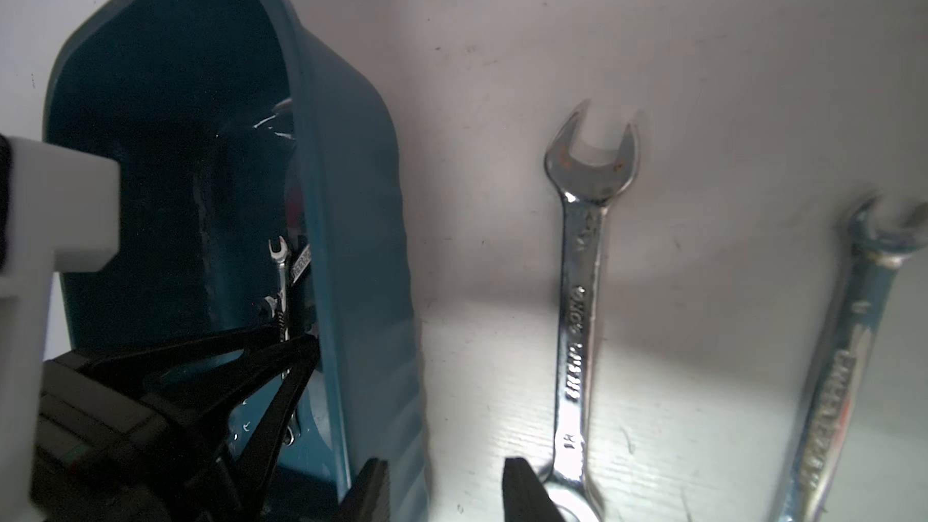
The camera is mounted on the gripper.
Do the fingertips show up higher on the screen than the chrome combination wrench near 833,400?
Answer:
No.
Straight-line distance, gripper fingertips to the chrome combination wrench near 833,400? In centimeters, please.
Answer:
11.4 cm.
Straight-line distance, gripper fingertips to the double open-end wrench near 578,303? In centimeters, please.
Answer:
7.0 cm.
